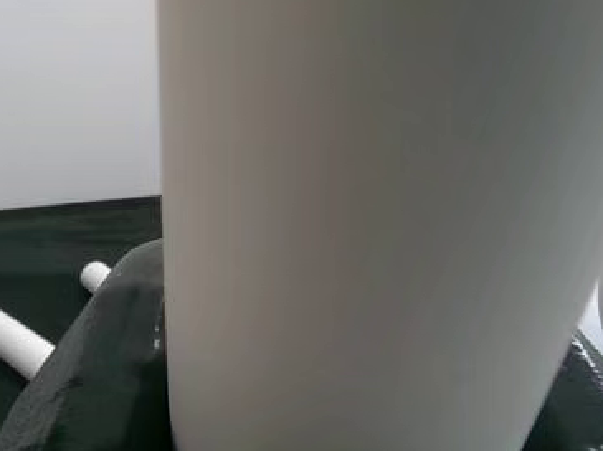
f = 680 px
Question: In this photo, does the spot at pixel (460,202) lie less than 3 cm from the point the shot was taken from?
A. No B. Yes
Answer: A.

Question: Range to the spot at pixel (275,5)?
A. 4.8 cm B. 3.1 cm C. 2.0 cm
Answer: A.

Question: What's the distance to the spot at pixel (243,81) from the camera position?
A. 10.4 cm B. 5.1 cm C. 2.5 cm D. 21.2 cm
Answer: B.

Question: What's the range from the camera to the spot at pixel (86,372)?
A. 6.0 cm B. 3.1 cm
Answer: A.

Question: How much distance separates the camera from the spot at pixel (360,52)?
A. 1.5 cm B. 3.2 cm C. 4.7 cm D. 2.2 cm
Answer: C.

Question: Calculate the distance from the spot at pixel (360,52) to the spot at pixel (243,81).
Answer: 1.0 cm

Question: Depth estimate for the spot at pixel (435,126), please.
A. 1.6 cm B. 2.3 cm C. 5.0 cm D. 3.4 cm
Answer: C.

